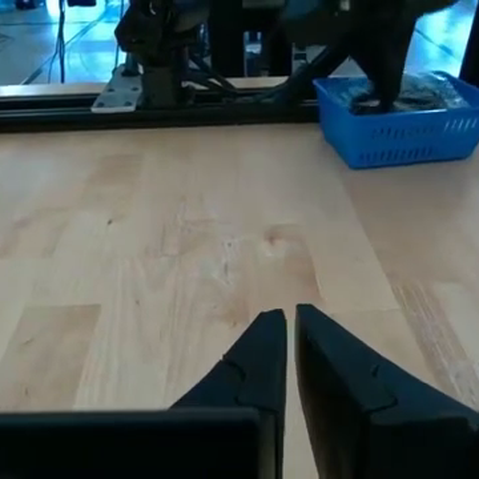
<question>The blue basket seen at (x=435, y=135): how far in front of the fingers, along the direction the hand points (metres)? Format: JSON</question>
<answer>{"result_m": 0.31}</answer>
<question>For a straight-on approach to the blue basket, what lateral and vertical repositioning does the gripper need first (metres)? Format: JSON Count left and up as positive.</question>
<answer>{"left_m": -0.17, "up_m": 0.01}</answer>
